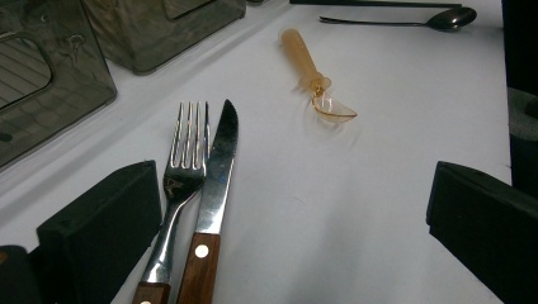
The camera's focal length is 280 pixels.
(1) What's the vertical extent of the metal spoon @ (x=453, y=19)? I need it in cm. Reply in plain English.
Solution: In this pose, the height of the metal spoon @ (x=453, y=19) is 2.1 cm.
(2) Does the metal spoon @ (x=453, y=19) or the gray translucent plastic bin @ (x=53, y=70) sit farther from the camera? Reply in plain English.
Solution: Out of the metal spoon @ (x=453, y=19) and the gray translucent plastic bin @ (x=53, y=70), the one further from the camera is the metal spoon.
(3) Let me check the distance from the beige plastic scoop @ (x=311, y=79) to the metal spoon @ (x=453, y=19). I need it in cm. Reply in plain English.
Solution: Going straight from the beige plastic scoop @ (x=311, y=79) to the metal spoon @ (x=453, y=19) covers 22.2 cm.
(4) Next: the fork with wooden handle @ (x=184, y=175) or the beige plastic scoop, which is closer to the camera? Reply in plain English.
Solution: For the fork with wooden handle @ (x=184, y=175) versus the beige plastic scoop, closer to the camera is the fork with wooden handle.
